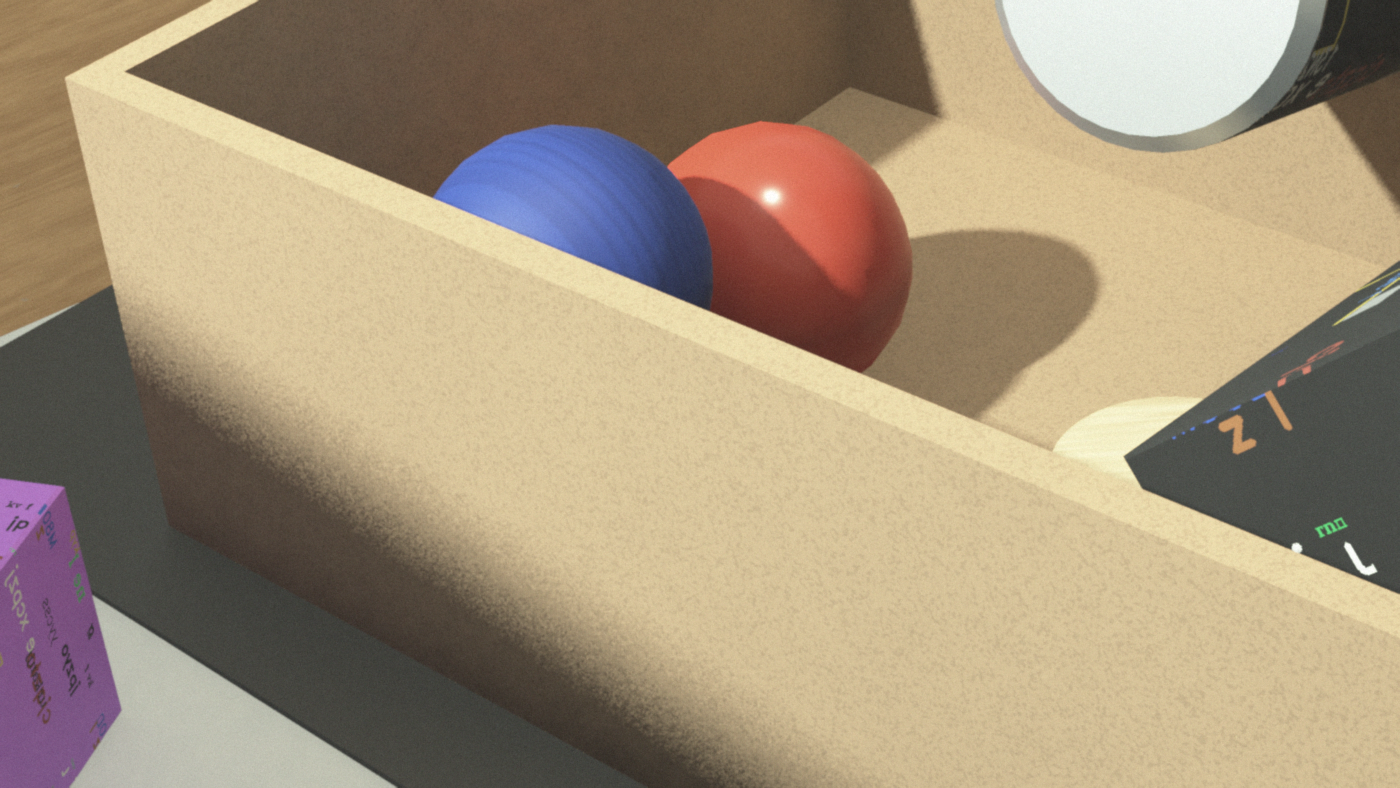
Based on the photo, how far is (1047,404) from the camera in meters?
0.653

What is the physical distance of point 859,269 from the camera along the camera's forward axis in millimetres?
623

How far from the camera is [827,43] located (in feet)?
2.529

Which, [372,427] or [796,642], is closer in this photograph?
[796,642]

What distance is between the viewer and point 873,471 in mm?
462

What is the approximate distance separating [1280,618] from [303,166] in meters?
0.221

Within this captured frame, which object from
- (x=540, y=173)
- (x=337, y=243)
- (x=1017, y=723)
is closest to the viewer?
(x=1017, y=723)

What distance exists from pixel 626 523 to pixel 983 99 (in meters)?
0.275

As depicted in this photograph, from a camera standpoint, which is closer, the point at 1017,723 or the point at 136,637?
the point at 1017,723

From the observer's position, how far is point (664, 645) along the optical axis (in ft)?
1.738

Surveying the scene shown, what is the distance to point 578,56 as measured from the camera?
68.8 cm

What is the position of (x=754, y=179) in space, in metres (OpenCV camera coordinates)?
(0.012, -0.049, 0.622)

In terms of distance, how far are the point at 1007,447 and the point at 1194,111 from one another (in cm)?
13.4

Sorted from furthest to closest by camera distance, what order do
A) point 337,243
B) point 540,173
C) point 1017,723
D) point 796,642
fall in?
point 540,173 → point 337,243 → point 796,642 → point 1017,723

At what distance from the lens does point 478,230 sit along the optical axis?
51.2cm

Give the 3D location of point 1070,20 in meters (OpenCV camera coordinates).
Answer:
(0.076, -0.077, 0.562)

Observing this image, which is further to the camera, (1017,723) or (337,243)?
(337,243)

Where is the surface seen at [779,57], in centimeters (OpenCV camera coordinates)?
(2.2, -9.3, 75.5)

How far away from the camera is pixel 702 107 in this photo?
736mm

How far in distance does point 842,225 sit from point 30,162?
19.50 inches

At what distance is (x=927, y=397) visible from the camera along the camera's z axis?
2.162 ft

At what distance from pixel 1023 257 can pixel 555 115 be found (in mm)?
127

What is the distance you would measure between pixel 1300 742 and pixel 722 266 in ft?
0.753
